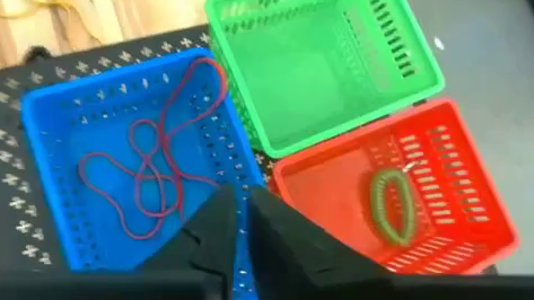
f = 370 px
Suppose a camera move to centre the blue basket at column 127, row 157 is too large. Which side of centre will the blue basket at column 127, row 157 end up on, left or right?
right
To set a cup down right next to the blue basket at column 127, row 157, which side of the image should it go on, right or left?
left
